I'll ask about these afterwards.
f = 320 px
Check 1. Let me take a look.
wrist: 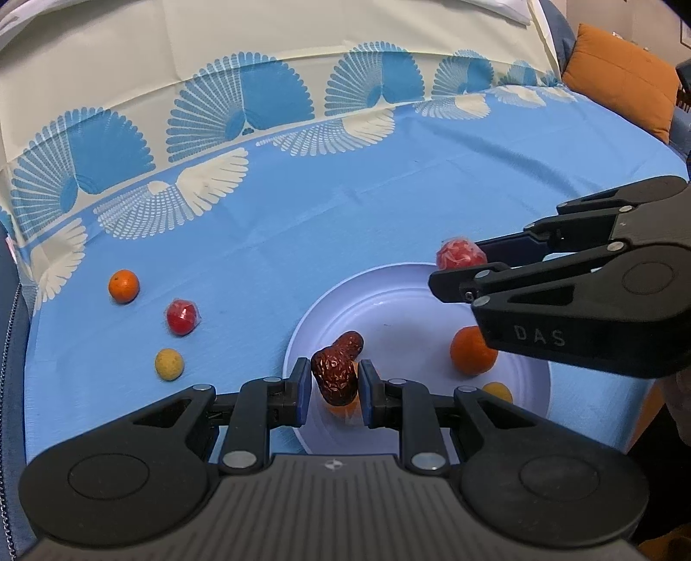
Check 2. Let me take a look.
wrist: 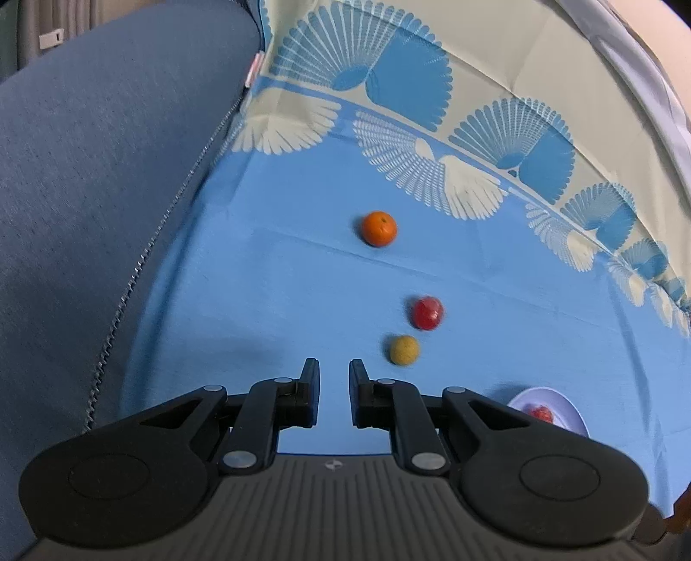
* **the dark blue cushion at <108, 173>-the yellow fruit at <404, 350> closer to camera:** the dark blue cushion
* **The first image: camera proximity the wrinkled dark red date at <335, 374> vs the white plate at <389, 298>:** the wrinkled dark red date
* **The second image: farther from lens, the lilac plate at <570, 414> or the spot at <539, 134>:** the spot at <539, 134>
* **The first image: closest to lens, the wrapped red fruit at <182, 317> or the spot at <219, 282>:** the wrapped red fruit at <182, 317>
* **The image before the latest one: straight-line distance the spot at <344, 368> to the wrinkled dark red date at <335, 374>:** 0.5 centimeters
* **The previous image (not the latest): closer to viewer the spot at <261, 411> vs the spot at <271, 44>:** the spot at <261, 411>
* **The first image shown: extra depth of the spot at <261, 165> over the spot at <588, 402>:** 27.6 centimeters
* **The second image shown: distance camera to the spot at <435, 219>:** 40.2 centimeters
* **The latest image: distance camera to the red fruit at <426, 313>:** 29.9 centimeters
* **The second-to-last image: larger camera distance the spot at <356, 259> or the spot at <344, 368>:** the spot at <356, 259>
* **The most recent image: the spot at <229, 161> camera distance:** 34.3 centimeters
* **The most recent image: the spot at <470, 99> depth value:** 40.3 centimeters
